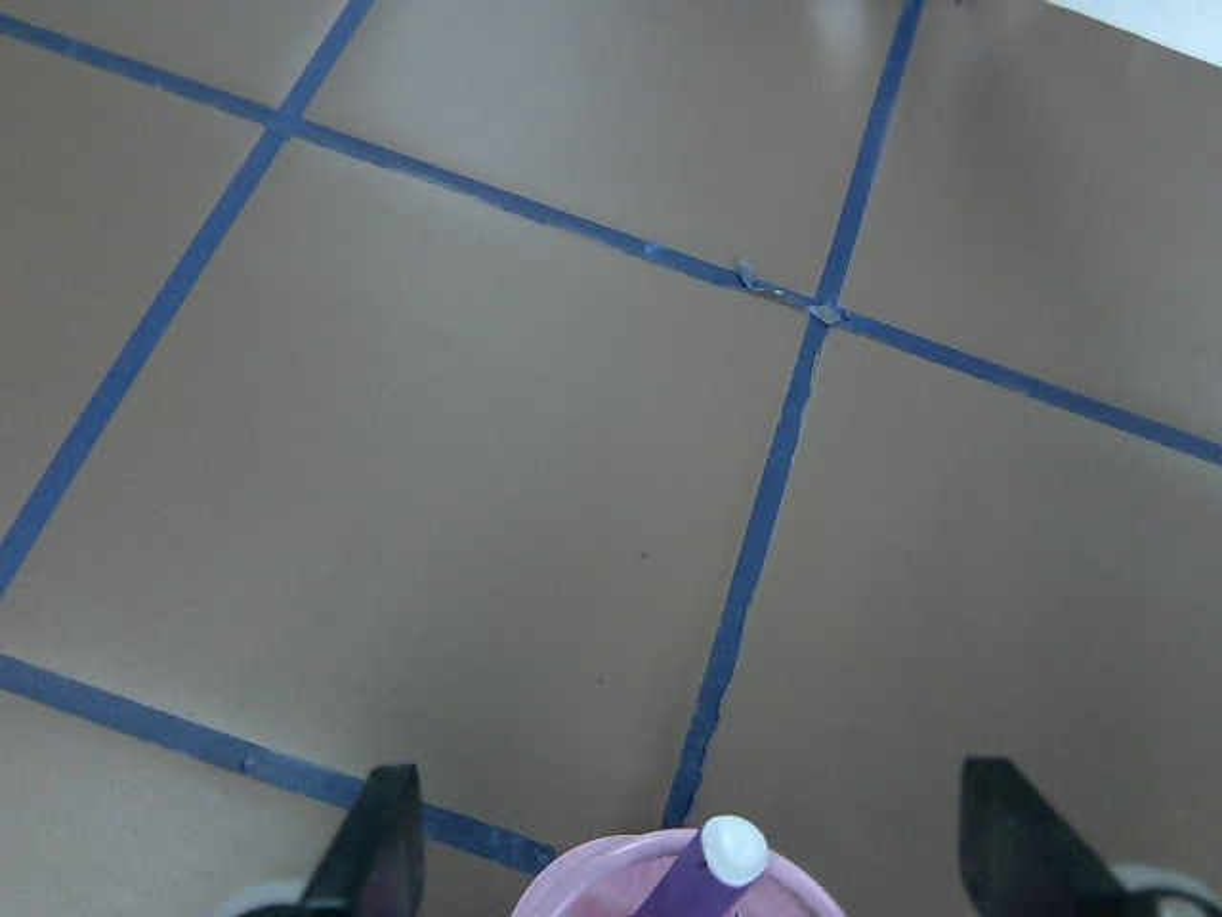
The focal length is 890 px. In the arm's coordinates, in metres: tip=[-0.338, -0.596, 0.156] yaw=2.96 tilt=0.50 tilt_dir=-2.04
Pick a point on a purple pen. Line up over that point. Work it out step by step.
Purple pen: at (715, 870)
Spot straight below the gripper: (590, 788)
Offset right in the picture ~ 0.015 m
Offset up in the picture ~ -0.019 m
Picture right, in the arm's axes = (cos(yaw), sin(yaw)) = (cos(2.96), sin(2.96)) = (-0.984, 0.181)
Picture up, in the arm's axes = (-sin(yaw), cos(yaw)) = (-0.181, -0.984)
Move = offset right * picture right + offset up * picture up = 0.015 * (-0.984, 0.181) + (-0.019) * (-0.181, -0.984) = (-0.011, 0.021) m
Target = tip + move = (-0.338, -0.596) + (-0.011, 0.021) = (-0.349, -0.575) m
Distance to move = sqrt((-0.011)**2 + 0.021**2) = 0.024 m
Already lined up (within 0.02 m)? 0.024 >= 0.02, so no
